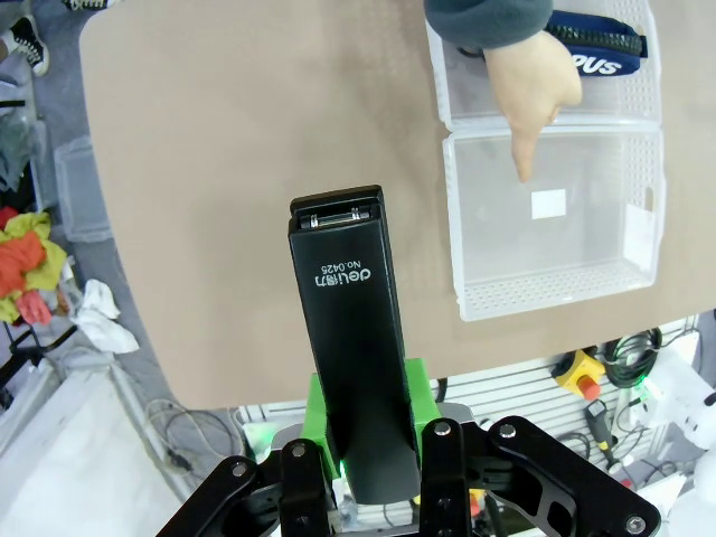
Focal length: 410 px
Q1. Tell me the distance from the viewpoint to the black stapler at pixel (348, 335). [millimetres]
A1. 117 mm

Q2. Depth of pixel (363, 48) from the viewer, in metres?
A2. 0.412 m

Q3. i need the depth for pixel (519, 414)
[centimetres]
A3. 77.5 cm

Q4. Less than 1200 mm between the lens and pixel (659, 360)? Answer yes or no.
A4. yes

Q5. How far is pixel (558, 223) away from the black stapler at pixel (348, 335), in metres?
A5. 0.470 m

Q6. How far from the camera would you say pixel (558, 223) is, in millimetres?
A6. 493 mm

